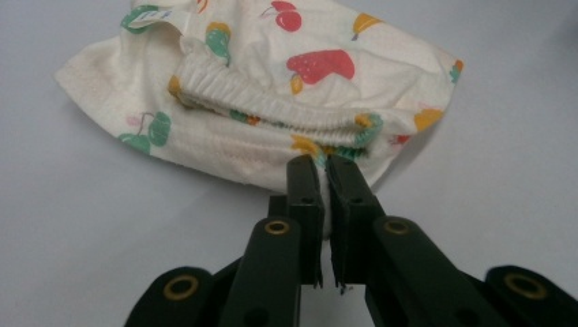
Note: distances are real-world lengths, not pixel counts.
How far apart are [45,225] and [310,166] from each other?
0.111 meters

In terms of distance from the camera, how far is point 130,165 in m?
0.133

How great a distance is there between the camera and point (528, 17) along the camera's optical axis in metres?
0.212

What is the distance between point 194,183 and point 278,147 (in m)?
0.051

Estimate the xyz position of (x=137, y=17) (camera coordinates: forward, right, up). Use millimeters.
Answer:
(132, -68, 66)

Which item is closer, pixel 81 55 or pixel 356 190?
pixel 356 190

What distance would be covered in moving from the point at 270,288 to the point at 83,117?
14.0 cm

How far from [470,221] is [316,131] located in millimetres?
85

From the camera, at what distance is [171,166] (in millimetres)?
134

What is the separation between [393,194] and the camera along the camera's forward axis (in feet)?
0.449

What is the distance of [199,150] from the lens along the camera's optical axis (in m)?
0.109

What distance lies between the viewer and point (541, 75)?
18.3 centimetres

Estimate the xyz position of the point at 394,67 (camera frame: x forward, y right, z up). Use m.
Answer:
(0.150, 0.053, 0.049)

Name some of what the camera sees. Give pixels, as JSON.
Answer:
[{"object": "fruit-print garment", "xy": [273, 87]}]

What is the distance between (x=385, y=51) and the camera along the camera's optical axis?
16.6 centimetres

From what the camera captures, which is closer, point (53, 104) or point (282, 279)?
point (282, 279)

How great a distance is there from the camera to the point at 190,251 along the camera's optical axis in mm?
118

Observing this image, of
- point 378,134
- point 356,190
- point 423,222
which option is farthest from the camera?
point 423,222
